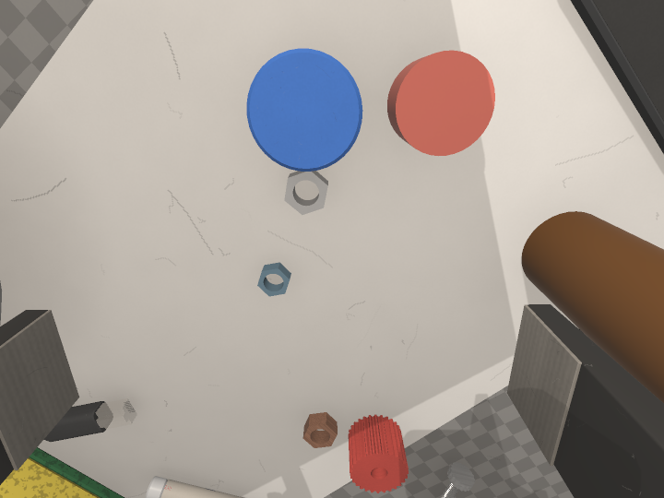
* **the nut at pixel (x=271, y=287) / the gear at pixel (x=376, y=451) distance:** 97 mm
* **the cylinder at pixel (x=304, y=110) / the plug at pixel (x=92, y=419) distance:** 186 mm
* **the point at (x=230, y=160) / the point at (x=544, y=229) distance:** 133 mm
* **the point at (x=372, y=12) / the point at (x=572, y=224) distance:** 111 mm
